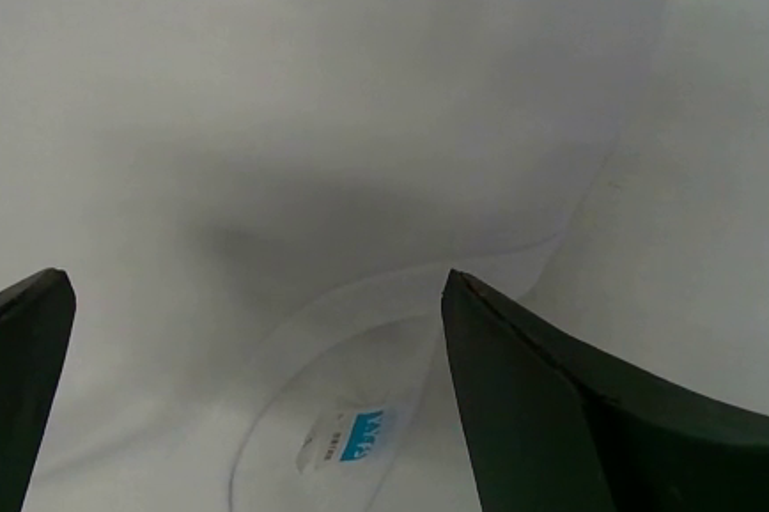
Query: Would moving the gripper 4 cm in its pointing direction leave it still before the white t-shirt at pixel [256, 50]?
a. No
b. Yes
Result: b.
